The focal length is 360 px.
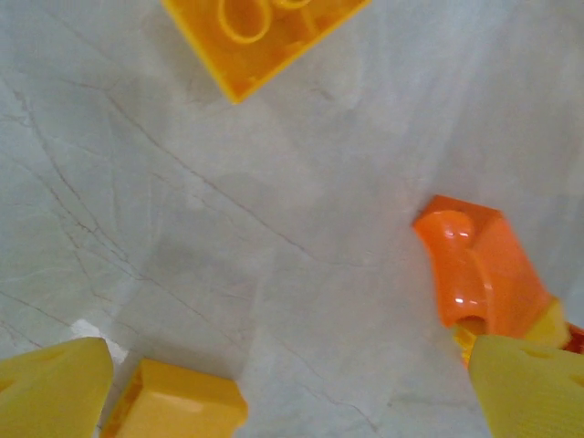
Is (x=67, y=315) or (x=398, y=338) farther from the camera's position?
(x=398, y=338)

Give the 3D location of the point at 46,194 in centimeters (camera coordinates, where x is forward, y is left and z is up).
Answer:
(9.8, 6.6, 0.7)

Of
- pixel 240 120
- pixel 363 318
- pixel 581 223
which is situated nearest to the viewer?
pixel 240 120

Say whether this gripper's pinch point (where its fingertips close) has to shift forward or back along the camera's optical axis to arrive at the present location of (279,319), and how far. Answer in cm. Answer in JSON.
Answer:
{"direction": "forward", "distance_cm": 4.7}

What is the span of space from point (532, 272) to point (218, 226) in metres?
0.13

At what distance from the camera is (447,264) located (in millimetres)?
159

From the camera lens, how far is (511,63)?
157 millimetres

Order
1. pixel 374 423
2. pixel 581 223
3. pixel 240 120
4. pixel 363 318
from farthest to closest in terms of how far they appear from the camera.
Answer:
1. pixel 581 223
2. pixel 374 423
3. pixel 363 318
4. pixel 240 120

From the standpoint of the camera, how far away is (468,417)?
21.8 cm

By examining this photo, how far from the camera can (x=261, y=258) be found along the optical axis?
13.0 cm

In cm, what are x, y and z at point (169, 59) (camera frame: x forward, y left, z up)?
(10.1, 3.3, 4.6)

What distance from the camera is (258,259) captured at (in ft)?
0.42

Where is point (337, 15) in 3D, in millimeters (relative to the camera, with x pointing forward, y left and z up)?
(96, -14, 55)

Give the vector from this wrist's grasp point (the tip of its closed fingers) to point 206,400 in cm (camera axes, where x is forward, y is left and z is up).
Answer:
(2.6, 2.7, -2.5)

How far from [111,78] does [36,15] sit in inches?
0.80

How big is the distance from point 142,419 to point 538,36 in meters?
0.22

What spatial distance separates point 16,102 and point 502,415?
0.457 ft

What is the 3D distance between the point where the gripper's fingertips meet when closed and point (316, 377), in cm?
7.3

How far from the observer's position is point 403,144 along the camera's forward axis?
143mm

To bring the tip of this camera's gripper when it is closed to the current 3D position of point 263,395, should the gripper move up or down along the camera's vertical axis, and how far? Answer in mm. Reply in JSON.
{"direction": "down", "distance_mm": 37}

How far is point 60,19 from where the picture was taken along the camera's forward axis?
0.292 feet

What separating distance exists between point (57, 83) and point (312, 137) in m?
0.08

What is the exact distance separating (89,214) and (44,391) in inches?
1.96

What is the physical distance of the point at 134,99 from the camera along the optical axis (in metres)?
0.10

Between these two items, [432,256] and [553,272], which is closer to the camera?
[432,256]

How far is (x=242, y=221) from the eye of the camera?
0.404 ft

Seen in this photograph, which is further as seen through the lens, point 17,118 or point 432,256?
point 432,256
